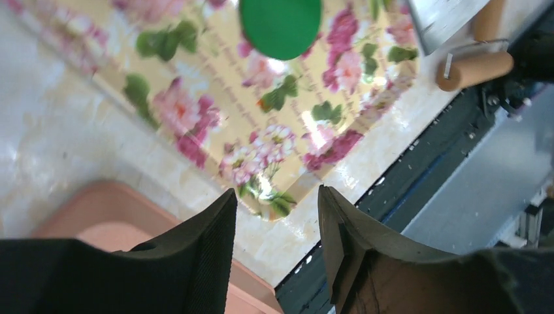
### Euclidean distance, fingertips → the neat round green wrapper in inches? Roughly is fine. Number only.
5

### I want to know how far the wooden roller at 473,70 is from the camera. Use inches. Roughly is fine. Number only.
12

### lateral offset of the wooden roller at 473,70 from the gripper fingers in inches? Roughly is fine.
8 to the right

